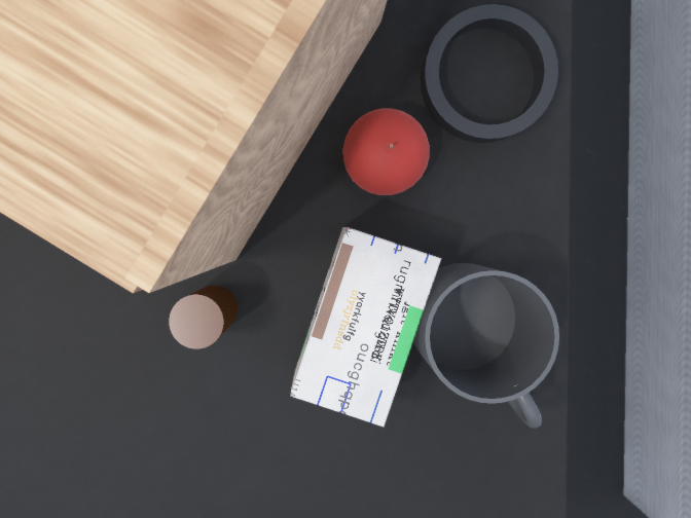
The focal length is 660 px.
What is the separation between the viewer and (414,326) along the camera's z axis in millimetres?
436

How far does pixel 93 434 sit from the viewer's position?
20.17 inches

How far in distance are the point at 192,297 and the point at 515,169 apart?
0.857 feet

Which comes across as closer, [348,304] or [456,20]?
[348,304]

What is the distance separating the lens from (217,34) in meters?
0.251

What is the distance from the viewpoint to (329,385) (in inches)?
17.18

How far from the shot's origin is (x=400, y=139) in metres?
0.453

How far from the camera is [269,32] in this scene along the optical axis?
25.2 cm

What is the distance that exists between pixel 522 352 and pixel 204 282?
0.243 metres

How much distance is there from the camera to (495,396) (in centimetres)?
43.5

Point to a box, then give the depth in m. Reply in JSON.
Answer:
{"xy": [364, 326], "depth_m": 0.435}

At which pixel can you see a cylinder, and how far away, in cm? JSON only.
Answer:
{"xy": [203, 317], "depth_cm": 43.8}

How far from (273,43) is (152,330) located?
318 mm

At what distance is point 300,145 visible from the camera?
0.472 meters

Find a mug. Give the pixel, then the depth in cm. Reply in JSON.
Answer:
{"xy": [488, 336], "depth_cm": 51.5}

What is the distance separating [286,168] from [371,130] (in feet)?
0.216

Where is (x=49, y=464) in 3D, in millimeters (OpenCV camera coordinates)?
(-233, 162, 512)

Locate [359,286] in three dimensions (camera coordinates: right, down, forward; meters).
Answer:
(0.009, 0.018, 0.434)

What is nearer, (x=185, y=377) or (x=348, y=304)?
(x=348, y=304)
